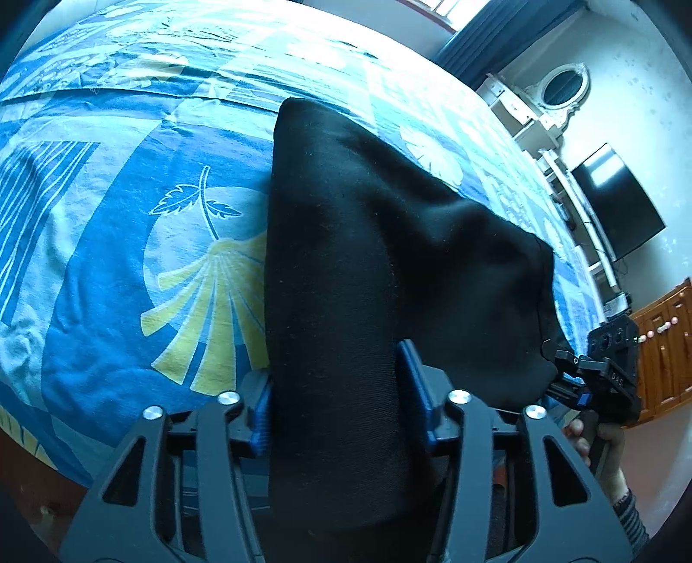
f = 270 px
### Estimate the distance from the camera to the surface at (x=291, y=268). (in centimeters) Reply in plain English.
I'd say 10.9 centimeters.

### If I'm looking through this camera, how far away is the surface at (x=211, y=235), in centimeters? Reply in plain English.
15.0 centimeters or so.

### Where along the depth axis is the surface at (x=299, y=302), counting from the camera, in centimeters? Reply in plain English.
The surface at (x=299, y=302) sits about 10.2 centimeters away.

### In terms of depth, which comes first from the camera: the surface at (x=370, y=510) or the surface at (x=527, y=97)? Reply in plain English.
The surface at (x=370, y=510) is closest.

